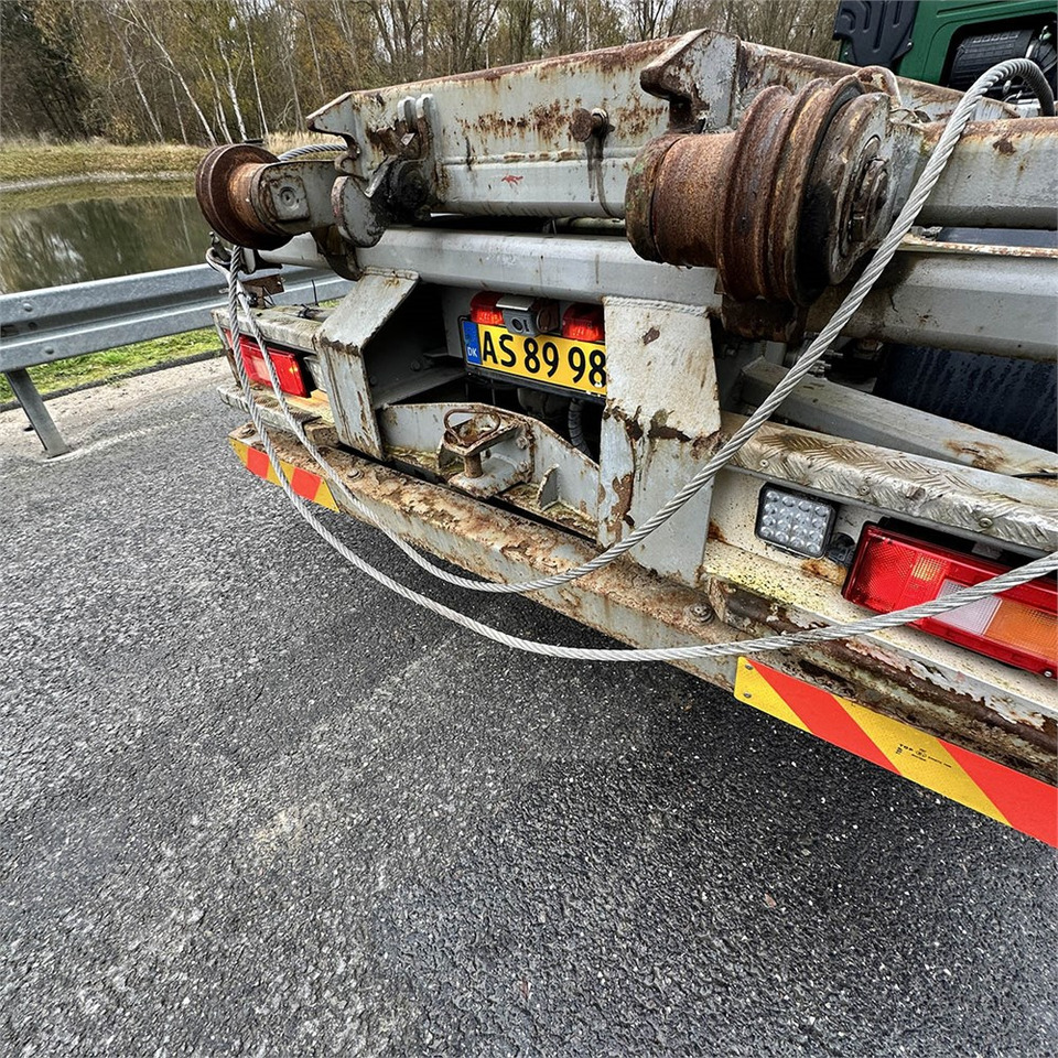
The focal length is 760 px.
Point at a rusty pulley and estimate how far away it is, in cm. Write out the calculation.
Location: (768, 193)
Opposite edges: (632, 241), (885, 151)
Size in the image = √((885 − 632)² + (241 − 151)²) = 269 px
Physical size ≈ 37.8 cm
Distance from the camera = focal length × physical size ÷ size in the image = 760 × 37.8 ÷ 269 = 106.8 cm
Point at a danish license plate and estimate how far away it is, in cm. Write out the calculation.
Location: (537, 357)
Opposite edges: (463, 341), (605, 374)
Size in the image = √((605 − 463)² + (374 − 341)²) = 146 px
Physical size ≈ 35.8 cm
Distance from the camera = focal length × physical size ÷ size in the image = 760 × 35.8 ÷ 146 = 186.4 cm
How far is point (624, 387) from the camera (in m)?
1.503
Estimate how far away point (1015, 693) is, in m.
1.167
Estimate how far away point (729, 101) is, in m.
1.370
